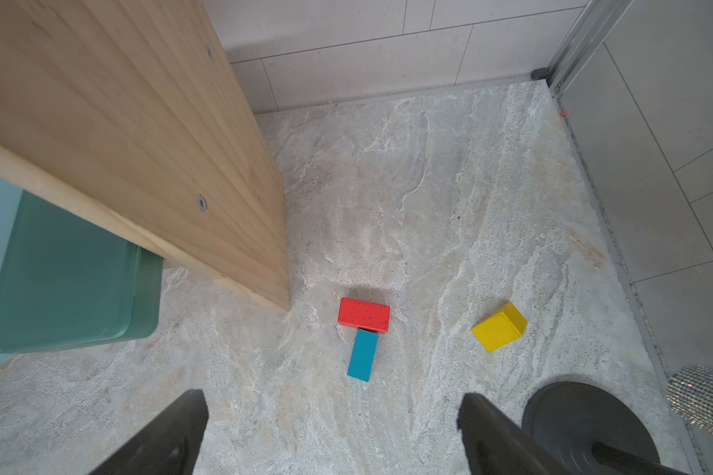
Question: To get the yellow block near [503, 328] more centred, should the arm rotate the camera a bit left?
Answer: no

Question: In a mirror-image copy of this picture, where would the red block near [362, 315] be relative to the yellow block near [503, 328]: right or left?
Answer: right

